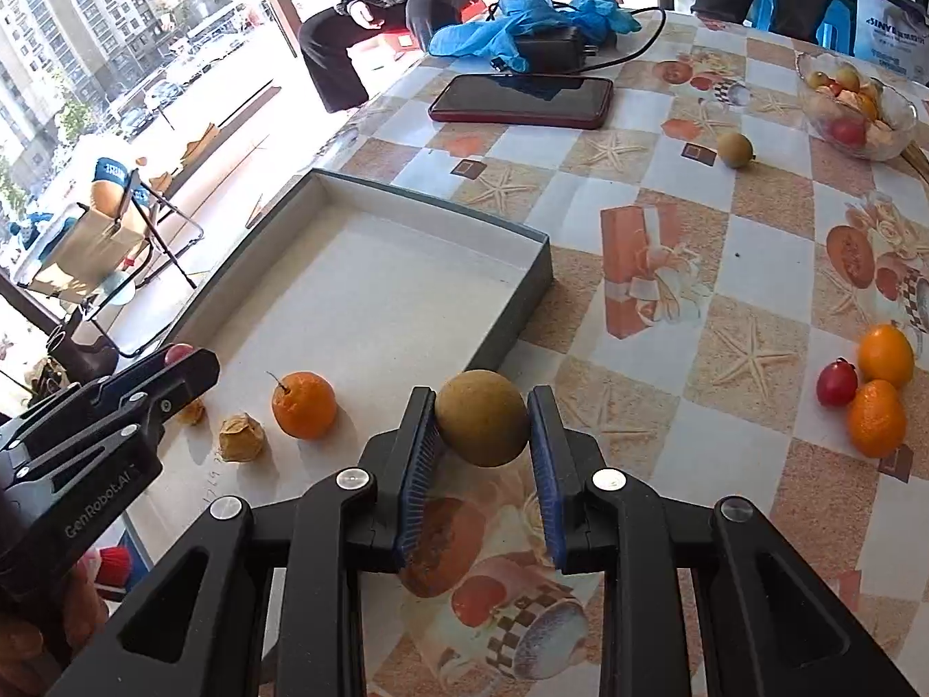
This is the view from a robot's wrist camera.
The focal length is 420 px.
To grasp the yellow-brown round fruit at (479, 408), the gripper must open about 0.9 inches.
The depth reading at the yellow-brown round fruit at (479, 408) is 4.0 inches.
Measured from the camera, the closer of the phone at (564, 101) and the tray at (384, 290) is the tray.
